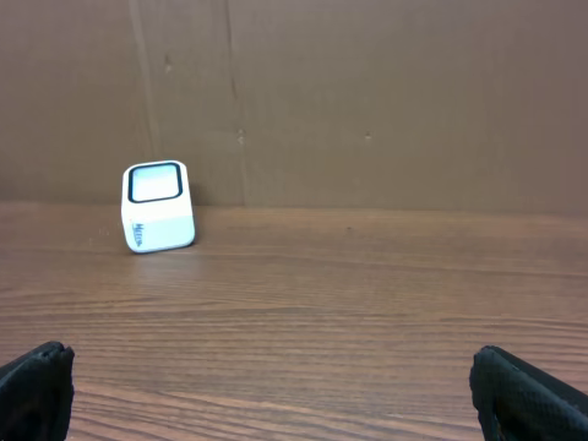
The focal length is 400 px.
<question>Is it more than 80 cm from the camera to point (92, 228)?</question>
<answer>no</answer>
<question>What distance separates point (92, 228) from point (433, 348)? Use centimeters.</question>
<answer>The distance is about 50.9 cm.</answer>
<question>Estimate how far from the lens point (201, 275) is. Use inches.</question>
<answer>It's about 18.6 in away.</answer>
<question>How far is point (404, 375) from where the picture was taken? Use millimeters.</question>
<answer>The depth is 328 mm.</answer>
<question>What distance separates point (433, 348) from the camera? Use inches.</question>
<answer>Approximately 13.9 in.</answer>
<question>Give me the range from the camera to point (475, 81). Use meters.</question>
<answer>Depth: 0.535 m.</answer>
